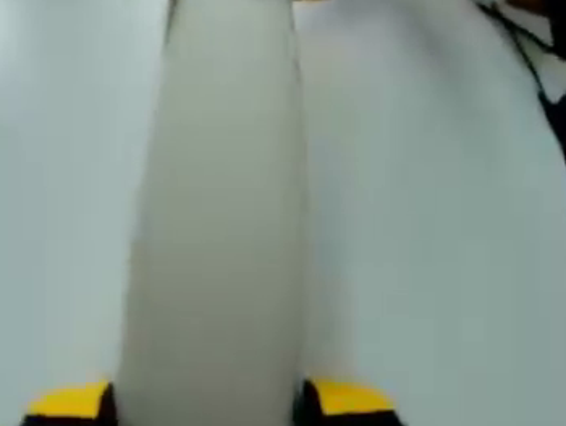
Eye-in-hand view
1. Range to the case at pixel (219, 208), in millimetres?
100 millimetres.
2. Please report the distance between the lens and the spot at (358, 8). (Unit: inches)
9.2 inches.
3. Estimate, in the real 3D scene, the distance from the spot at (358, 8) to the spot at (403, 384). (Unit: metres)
0.256 metres.
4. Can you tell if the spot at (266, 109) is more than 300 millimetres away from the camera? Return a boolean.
False
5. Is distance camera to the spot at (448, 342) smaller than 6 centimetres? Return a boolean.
False
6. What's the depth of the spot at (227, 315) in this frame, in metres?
0.090 metres.
